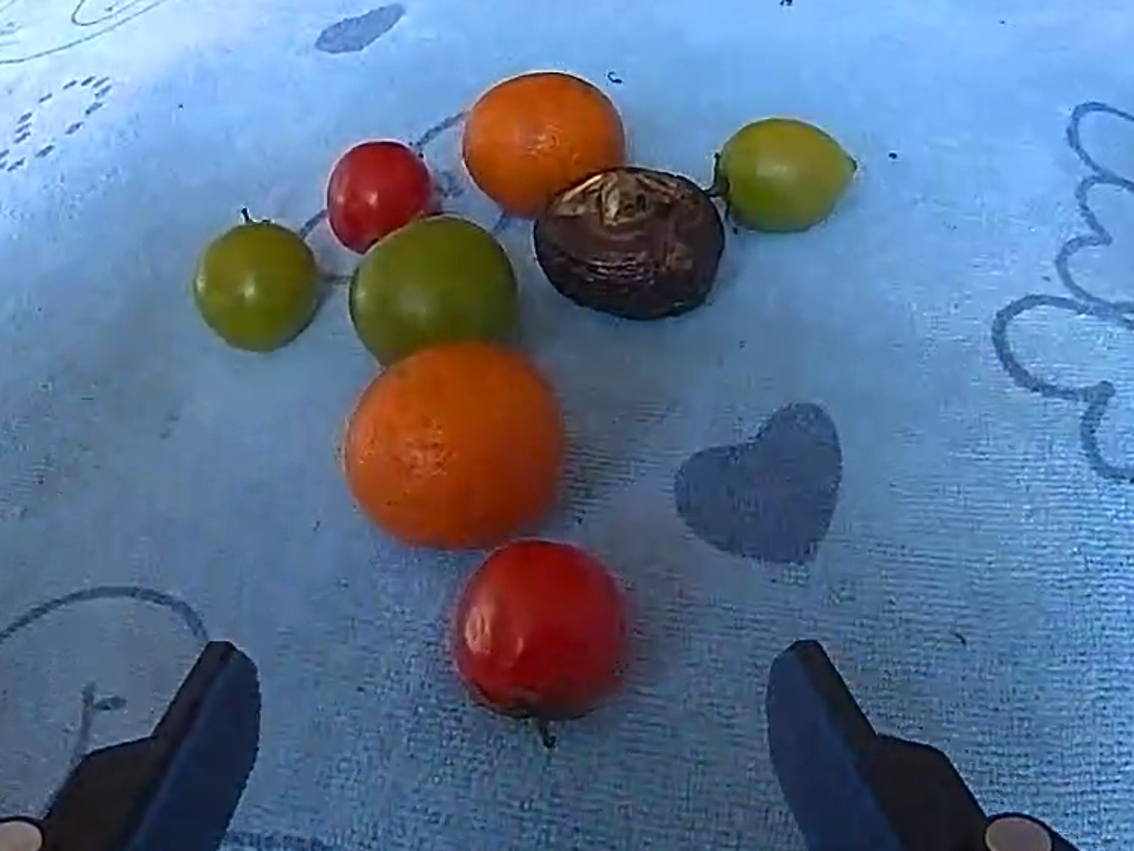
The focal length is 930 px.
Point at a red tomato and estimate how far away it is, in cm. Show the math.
Position in the image: (540, 628)
Endpoints: (454, 614), (629, 645)
Apparent size = √((629 − 454)² + (645 − 614)²) = 178 px
Real size ≈ 2.7 cm
Distance = focal length × real size ÷ apparent size = 930 × 2.7 ÷ 178 = 14.1 cm
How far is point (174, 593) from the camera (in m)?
0.173
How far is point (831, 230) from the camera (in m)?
0.209
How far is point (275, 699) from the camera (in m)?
0.155
